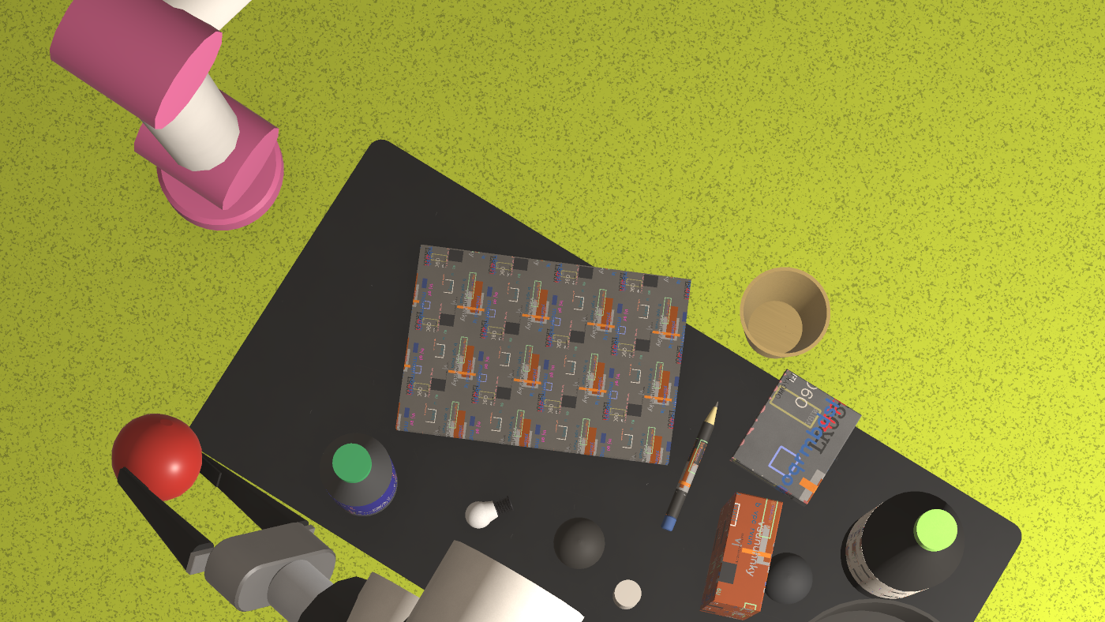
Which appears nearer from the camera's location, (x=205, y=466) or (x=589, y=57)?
(x=205, y=466)

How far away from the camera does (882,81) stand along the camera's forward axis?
2.496 meters

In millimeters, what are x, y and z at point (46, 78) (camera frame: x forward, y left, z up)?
(2487, 433, 199)

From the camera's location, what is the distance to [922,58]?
249.9cm

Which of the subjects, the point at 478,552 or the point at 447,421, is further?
the point at 447,421

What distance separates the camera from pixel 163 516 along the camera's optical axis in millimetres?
2161

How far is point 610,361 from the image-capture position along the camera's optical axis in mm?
2441

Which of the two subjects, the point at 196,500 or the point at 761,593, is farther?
the point at 196,500

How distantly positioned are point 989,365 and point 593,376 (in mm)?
337

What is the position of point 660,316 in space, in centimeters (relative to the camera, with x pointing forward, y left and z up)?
(244.7, -9.1, -0.5)

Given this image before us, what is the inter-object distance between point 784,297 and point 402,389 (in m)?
0.331

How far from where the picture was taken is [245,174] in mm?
2340

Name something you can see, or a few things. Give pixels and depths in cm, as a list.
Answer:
- ball [578, 543]: 238.9 cm
- book [544, 354]: 244.1 cm

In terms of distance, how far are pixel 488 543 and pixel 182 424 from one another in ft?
1.058

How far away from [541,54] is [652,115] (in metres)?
0.109

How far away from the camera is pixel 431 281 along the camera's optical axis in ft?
8.034

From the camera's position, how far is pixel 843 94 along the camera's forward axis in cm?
249.4

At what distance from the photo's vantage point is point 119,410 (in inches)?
96.31
